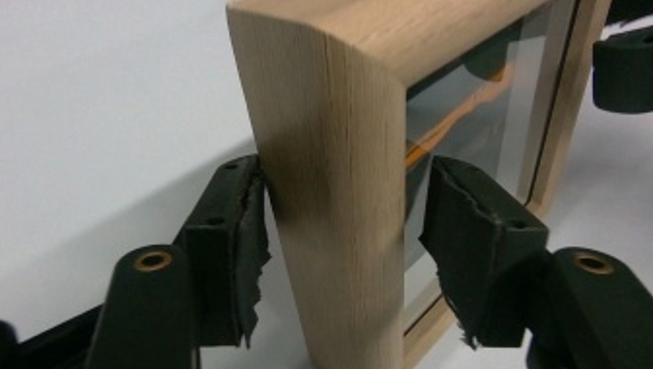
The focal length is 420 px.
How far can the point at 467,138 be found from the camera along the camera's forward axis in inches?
4.49

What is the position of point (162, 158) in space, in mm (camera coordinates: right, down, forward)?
(-75, -12, 188)

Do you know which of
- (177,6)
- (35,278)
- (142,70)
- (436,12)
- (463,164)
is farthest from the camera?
(177,6)

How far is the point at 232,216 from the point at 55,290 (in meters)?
0.12

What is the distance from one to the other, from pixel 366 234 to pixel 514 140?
3.37 inches

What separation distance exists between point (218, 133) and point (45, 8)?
13.8cm

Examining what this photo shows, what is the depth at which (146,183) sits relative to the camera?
7.05 inches

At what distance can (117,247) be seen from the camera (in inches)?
6.34

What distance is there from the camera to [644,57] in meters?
0.12

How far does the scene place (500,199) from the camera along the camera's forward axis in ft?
0.26

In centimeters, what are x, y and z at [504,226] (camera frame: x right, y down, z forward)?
(2.8, 0.7, 6.9)

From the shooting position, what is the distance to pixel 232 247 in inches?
2.79

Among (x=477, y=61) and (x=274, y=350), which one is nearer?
(x=477, y=61)

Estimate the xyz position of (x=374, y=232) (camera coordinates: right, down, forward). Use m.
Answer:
(0.009, 0.009, 0.080)

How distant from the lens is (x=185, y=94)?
0.696 feet

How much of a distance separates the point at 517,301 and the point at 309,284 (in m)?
0.05

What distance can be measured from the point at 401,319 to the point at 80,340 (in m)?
0.07

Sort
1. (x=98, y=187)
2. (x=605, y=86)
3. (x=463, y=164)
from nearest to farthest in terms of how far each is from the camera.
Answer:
(x=463, y=164) < (x=605, y=86) < (x=98, y=187)

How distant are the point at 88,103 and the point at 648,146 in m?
0.30

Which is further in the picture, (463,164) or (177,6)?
(177,6)

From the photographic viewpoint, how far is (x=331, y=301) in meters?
0.10

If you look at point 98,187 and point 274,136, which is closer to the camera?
point 274,136

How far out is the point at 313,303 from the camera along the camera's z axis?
109 millimetres
